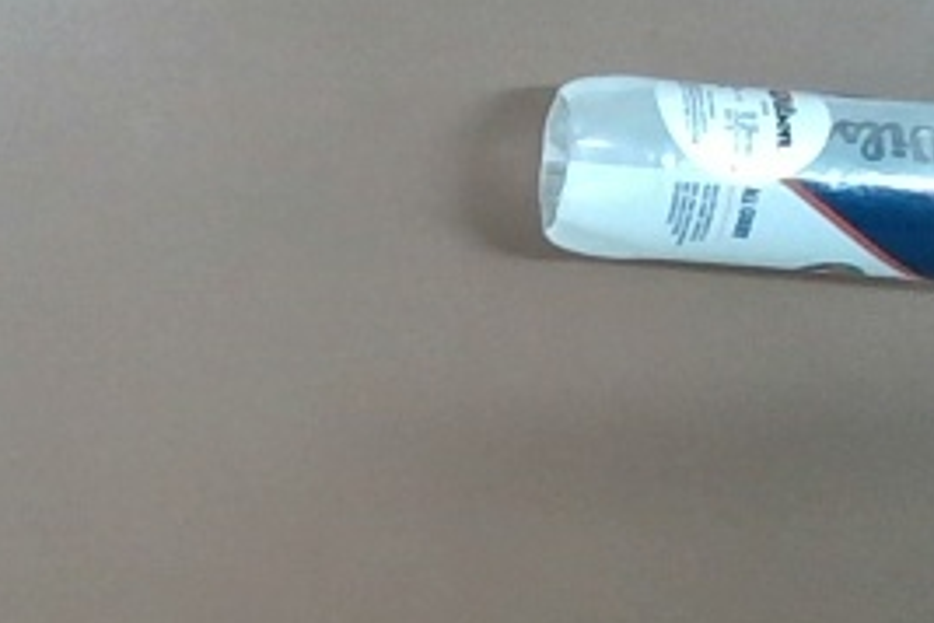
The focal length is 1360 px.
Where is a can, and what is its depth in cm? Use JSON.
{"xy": [662, 169], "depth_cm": 53.3}
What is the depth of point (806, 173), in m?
0.53
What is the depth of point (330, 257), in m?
0.62
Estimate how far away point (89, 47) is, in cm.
60.3
